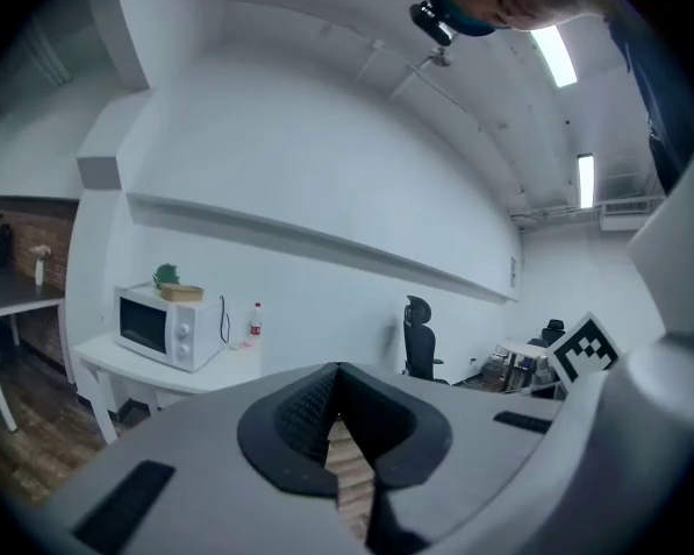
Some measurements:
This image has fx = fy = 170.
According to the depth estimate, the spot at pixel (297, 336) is 114.2 centimeters from the camera.
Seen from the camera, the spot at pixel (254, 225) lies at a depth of 100.7 centimeters.
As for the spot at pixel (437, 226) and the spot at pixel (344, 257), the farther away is the spot at pixel (437, 226).
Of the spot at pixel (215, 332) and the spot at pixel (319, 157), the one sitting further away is the spot at pixel (319, 157).
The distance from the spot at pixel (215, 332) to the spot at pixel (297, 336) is 57.9 centimeters.
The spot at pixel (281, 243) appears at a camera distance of 108.7 centimeters.
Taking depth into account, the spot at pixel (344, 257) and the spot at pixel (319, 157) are 72.8 centimeters apart.
